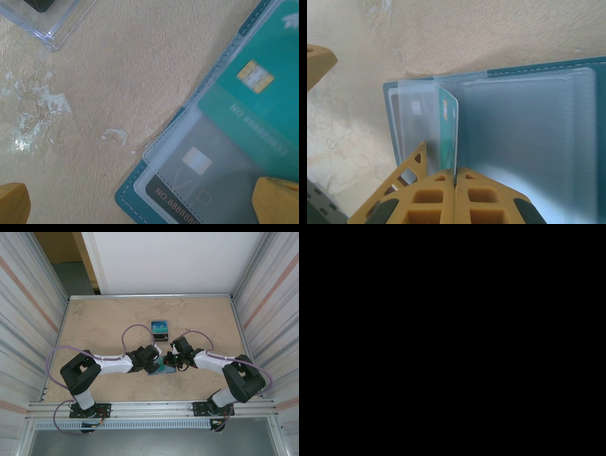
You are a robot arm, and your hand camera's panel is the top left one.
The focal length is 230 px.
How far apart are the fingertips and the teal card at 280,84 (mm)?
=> Roughly 70 millimetres
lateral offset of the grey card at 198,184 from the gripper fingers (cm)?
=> 2.7 centimetres right
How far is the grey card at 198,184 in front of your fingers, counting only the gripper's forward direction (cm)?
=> Roughly 0.8 centimetres
